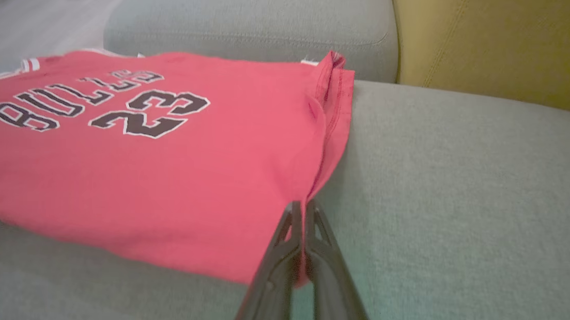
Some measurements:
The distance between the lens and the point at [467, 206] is 182 millimeters.
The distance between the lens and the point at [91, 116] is 237 millimeters.
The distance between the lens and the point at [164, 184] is 173 millimeters.
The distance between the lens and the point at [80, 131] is 220 millimeters.
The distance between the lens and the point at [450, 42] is 345 millimeters.
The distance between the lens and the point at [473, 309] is 138 millimeters.
